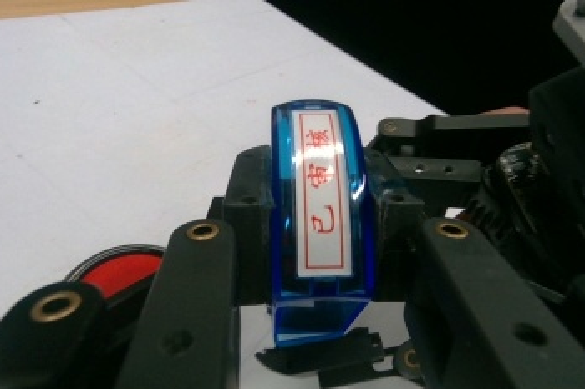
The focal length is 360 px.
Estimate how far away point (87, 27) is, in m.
0.332
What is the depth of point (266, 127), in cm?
31.6
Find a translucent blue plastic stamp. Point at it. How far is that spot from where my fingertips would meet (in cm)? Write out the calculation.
Where the fingertips would meet: pixel (305, 185), depth: about 10.8 cm
Translucent blue plastic stamp: pixel (321, 214), depth: about 8.9 cm
Ahead = object depth - fingertip depth = 8.9 - 10.8 = -1.9 cm
Right of the fingertips: about 0.3 cm
Down from the fingertips: about 0.8 cm
Distance = sqrt(ahead^2 + right^2 + down^2) = sqrt((-1.9)^2 + 0.3^2 + 0.8^2) = 2.1 cm
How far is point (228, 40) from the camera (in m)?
0.404
